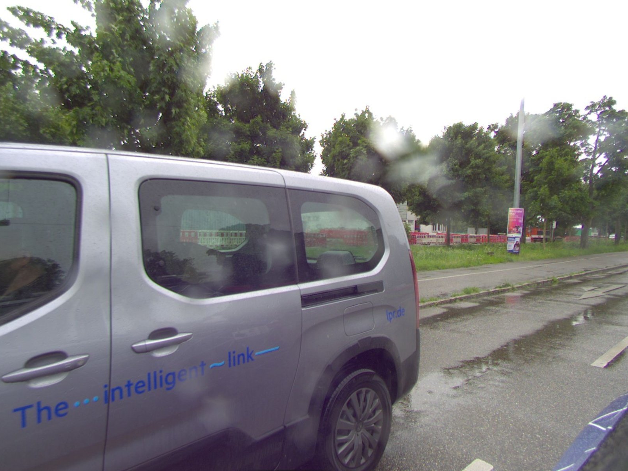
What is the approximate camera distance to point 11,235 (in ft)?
4.08

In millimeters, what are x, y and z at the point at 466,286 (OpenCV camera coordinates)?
(4098, 1323, 10830)

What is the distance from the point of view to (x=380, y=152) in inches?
536

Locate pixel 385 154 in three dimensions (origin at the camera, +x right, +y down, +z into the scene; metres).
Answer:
(2.42, -2.65, 13.45)

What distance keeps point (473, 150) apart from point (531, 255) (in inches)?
424

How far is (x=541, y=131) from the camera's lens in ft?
112

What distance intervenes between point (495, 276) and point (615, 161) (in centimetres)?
2743

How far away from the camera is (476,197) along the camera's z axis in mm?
30635

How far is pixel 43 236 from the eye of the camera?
129cm

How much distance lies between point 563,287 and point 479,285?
2532 mm

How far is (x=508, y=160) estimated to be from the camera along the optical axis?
39.4m

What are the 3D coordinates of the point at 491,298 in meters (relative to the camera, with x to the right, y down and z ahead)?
(4.19, 1.43, 9.56)

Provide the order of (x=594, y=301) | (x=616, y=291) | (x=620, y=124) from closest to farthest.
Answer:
1. (x=594, y=301)
2. (x=616, y=291)
3. (x=620, y=124)

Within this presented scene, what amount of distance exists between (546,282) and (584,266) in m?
7.64

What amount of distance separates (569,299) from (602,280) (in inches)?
245

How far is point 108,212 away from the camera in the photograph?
1433 millimetres

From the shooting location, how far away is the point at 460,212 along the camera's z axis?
3112 centimetres

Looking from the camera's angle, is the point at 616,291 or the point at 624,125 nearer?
the point at 616,291

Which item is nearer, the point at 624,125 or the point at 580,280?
the point at 580,280

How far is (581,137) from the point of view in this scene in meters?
33.1

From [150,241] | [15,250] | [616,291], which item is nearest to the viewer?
[15,250]

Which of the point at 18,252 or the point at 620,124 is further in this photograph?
the point at 620,124

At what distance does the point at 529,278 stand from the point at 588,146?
32092 millimetres
